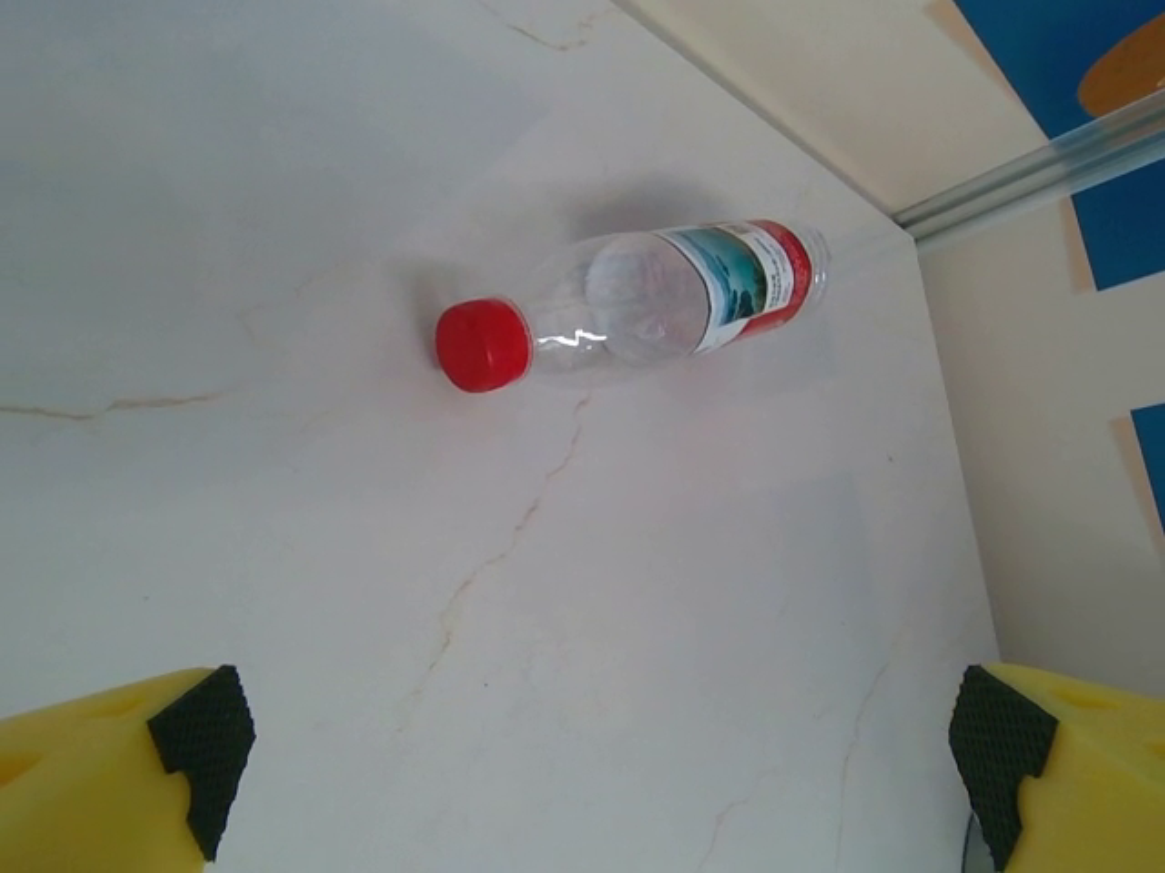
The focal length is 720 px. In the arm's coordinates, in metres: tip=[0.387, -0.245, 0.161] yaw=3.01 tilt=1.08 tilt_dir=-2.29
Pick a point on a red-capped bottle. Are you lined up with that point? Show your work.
Red-capped bottle: at (638, 310)
Where the gripper would land if lowered vertically: (211, 711)
Offset right in the image ~ 0.111 m
Offset up in the image ~ 0.143 m
Image right, in the arm's axes = (cos(yaw), sin(yaw)) = (cos(3.01), sin(3.01)) = (-0.991, 0.131)
Image up, in the arm's axes = (-sin(yaw), cos(yaw)) = (-0.131, -0.991)
Move = offset right * image right + offset up * image up = 0.111 * (-0.991, 0.131) + 0.143 * (-0.131, -0.991) = (-0.129, -0.127) m
Goal = tip + move = (0.387, -0.245) + (-0.129, -0.127) = (0.258, -0.372) m
Length of the move = sqrt((-0.129)**2 + (-0.127)**2) = 0.181 m
Lined up (within 0.02 m)? 0.181 >= 0.02, so no
